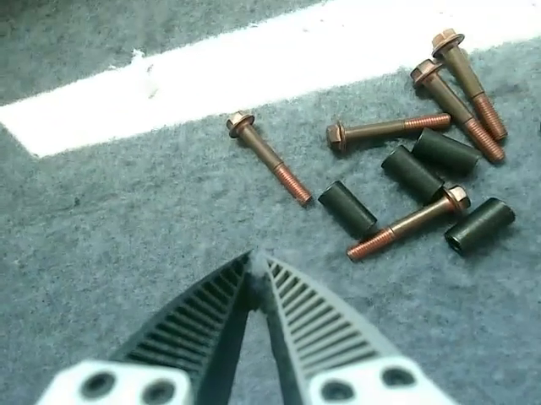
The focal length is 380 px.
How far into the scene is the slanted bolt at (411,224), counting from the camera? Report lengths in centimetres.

22.4 centimetres.

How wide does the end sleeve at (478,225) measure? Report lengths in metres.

0.015 metres.

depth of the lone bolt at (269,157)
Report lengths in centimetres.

24.5 centimetres.

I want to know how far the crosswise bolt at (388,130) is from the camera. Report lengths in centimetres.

23.7 centimetres.

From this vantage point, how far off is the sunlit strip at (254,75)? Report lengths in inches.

10.5 inches.

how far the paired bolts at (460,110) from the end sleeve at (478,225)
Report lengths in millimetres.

71 millimetres.

